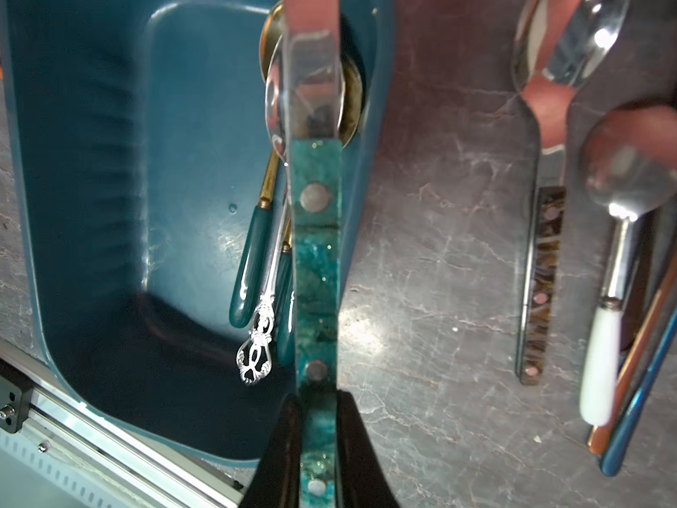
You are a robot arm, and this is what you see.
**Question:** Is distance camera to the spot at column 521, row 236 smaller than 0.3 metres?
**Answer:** yes

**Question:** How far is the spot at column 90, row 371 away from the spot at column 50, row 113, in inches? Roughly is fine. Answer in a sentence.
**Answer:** The spot at column 90, row 371 and the spot at column 50, row 113 sit about 6 inches from each other.

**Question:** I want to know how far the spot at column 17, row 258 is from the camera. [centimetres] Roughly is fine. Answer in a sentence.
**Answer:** The distance from the camera to the spot at column 17, row 258 is 22 centimetres.

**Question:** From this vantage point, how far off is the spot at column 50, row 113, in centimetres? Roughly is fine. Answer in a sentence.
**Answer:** The camera is separated from the spot at column 50, row 113 by 13 centimetres.

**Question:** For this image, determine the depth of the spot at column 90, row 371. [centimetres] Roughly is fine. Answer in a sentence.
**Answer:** From the lens, the spot at column 90, row 371 is about 17 centimetres away.

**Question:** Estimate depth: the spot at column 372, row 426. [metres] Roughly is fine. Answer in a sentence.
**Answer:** In this image, the depth of the spot at column 372, row 426 is roughly 0.22 metres.

